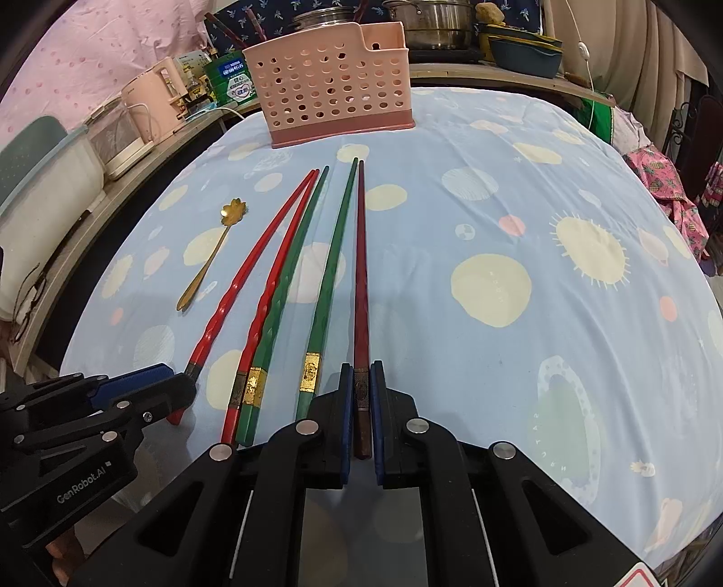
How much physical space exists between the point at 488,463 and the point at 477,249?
0.410ft

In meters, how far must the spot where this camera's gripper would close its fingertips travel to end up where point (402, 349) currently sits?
0.02

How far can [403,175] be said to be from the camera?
0.21m

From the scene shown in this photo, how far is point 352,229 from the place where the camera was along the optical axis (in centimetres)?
18.5

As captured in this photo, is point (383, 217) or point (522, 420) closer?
point (522, 420)

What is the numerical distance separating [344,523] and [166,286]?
0.21 meters

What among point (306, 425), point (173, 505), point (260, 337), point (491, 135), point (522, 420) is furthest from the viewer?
point (491, 135)

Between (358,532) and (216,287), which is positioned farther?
(216,287)

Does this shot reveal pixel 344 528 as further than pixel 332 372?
No

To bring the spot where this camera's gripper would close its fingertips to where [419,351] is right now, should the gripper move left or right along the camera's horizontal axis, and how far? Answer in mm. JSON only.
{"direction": "right", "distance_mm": 25}

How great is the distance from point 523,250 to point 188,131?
26.34 inches

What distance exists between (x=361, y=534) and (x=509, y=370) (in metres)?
0.10

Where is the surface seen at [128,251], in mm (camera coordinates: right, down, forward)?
(-292, -64, 252)

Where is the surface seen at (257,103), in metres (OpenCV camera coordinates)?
(-0.282, -0.534, 0.569)

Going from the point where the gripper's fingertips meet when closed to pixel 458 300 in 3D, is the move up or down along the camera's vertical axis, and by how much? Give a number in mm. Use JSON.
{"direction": "up", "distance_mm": 38}

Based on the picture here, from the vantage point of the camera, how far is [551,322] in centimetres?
12.1

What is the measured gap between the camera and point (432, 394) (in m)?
0.12

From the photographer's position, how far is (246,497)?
0.06 meters

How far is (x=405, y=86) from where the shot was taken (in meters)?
0.25

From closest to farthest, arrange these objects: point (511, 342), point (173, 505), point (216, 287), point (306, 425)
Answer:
point (173, 505) → point (306, 425) → point (511, 342) → point (216, 287)

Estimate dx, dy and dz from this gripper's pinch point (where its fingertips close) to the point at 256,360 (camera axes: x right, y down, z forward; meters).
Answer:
(-0.056, -0.007, 0.005)

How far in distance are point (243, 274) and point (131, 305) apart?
13.2 cm

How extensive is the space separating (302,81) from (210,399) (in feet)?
1.05

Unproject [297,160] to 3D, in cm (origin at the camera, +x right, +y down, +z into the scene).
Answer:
(-7.1, -15.4, 26.7)

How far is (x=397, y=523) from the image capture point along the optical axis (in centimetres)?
8.4

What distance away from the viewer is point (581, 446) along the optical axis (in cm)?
8.4

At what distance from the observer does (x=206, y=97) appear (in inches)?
26.78
